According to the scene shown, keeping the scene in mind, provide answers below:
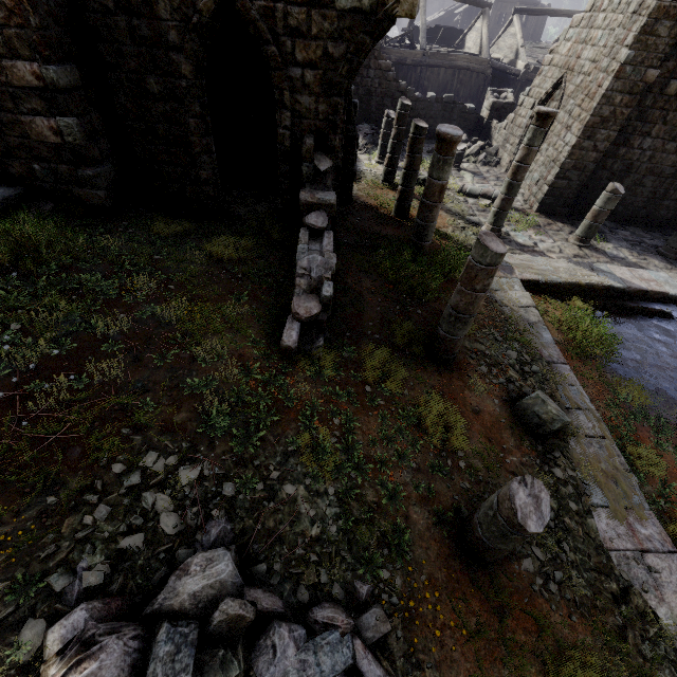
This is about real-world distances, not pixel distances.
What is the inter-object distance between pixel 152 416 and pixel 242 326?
6.47 feet

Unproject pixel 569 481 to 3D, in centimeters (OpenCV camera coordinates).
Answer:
(389, 241, 569)

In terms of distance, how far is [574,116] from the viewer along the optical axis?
12.6m

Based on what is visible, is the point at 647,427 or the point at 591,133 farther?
the point at 591,133

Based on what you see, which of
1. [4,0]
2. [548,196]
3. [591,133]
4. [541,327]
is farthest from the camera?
[548,196]

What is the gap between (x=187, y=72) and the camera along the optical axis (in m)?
6.49

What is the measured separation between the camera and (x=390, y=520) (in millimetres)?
4332

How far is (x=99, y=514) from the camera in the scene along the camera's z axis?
11.4 feet

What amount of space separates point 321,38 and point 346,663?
29.2ft

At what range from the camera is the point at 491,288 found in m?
9.71

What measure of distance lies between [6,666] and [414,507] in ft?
13.4

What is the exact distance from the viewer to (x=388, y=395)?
17.5ft

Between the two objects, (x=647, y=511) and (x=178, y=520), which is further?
(x=647, y=511)

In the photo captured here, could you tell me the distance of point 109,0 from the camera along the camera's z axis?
5898 millimetres

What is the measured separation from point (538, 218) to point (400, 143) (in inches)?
258

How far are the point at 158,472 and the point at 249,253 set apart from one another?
4515mm

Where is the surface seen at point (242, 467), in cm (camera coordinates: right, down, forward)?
(-119, 160, 422)

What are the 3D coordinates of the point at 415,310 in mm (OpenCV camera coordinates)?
(1788, -653, 7891)

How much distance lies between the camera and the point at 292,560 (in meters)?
3.79

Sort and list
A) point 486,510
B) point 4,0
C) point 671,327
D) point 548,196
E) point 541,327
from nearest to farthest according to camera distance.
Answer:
point 486,510 < point 4,0 < point 541,327 < point 671,327 < point 548,196

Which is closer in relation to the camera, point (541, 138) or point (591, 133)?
point (541, 138)

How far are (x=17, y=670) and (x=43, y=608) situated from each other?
1.23 ft

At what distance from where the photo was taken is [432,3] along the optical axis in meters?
48.3
